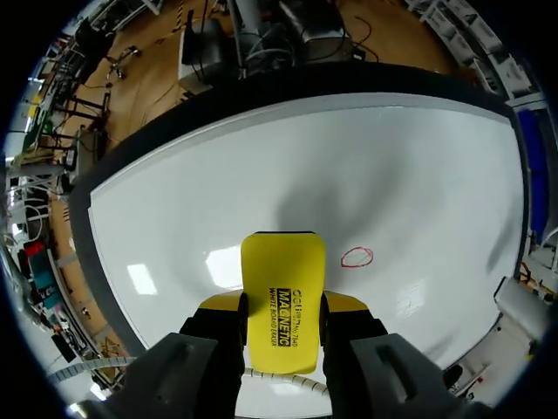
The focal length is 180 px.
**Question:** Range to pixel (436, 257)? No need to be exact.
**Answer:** 16 cm

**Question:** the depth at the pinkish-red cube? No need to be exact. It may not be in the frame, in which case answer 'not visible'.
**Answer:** not visible

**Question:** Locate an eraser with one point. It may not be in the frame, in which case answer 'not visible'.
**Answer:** (282, 296)

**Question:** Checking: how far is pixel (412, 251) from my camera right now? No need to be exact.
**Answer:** 16 cm

